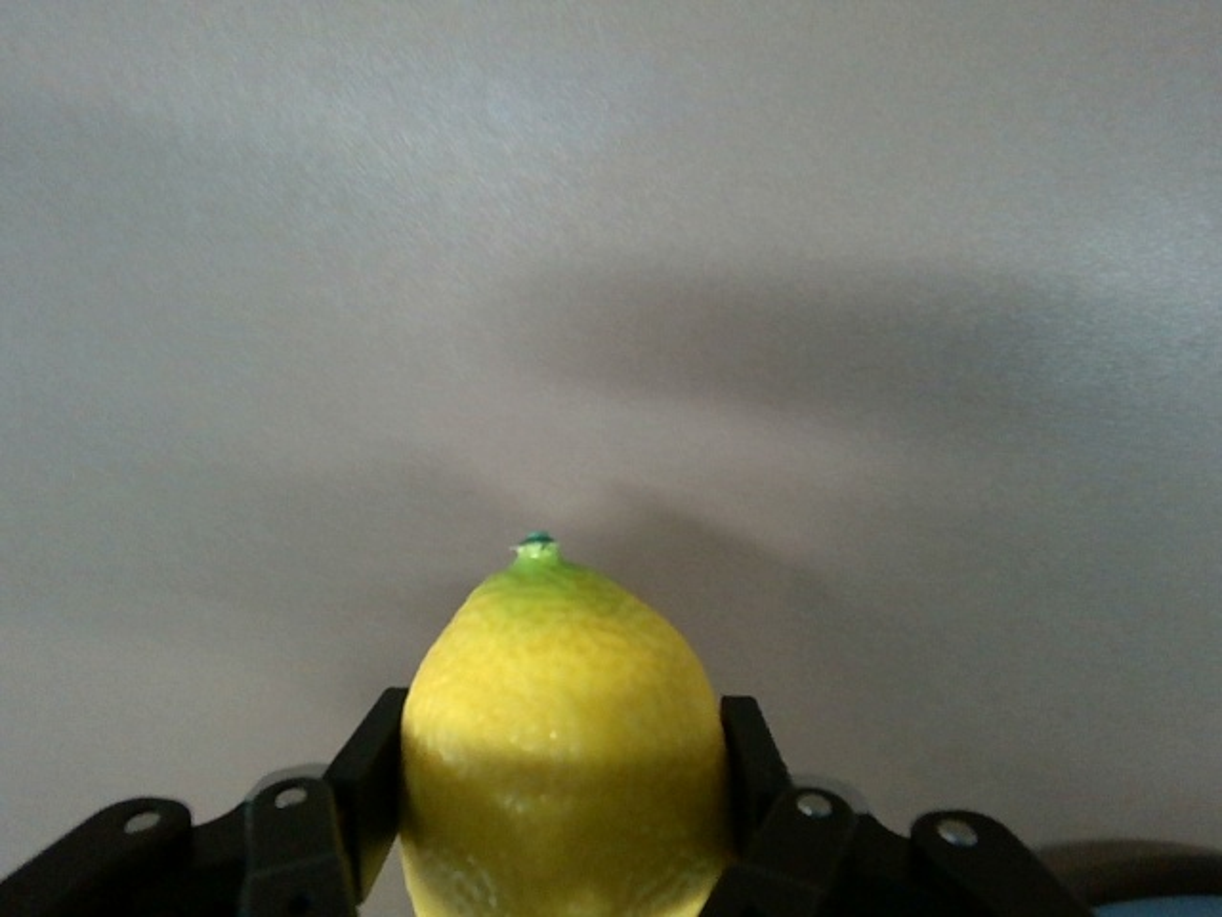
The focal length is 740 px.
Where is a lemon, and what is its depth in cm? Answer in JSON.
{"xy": [566, 746], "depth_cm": 12.1}
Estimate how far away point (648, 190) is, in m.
0.178
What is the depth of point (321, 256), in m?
0.188
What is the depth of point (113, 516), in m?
0.212
